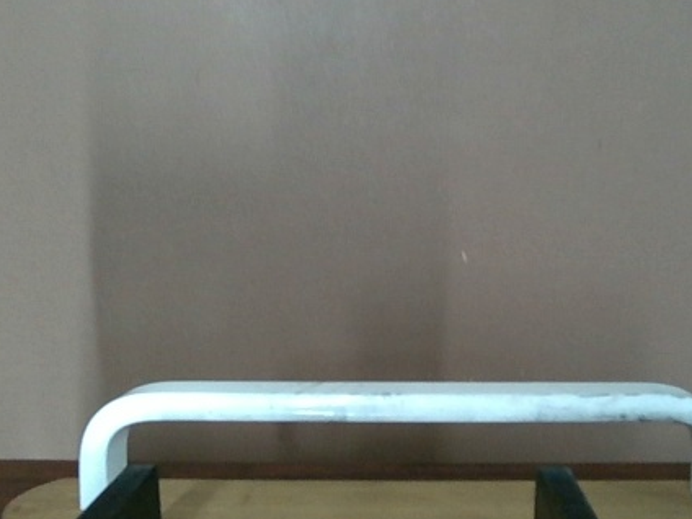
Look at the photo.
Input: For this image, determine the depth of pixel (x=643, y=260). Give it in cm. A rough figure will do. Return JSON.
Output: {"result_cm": 29}
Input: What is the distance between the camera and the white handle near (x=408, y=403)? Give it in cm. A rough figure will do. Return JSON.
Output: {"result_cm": 16}
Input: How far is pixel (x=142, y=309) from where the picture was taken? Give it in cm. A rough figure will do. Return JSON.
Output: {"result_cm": 31}
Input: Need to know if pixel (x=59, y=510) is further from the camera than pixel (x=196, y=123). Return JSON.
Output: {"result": false}
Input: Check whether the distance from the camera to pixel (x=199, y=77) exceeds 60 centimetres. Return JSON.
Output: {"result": false}
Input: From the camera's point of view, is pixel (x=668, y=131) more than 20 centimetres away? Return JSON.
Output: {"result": true}
